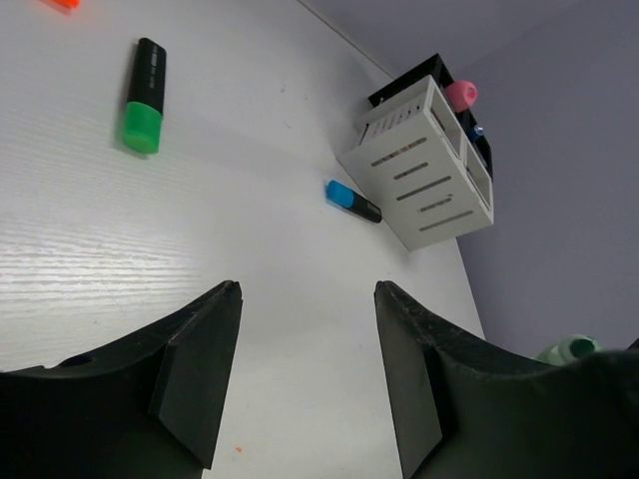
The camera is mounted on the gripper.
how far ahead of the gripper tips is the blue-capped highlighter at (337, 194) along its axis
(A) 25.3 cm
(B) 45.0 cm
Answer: A
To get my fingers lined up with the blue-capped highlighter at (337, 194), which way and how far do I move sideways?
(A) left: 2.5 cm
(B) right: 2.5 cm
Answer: B
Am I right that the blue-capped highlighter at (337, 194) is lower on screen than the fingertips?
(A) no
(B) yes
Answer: A
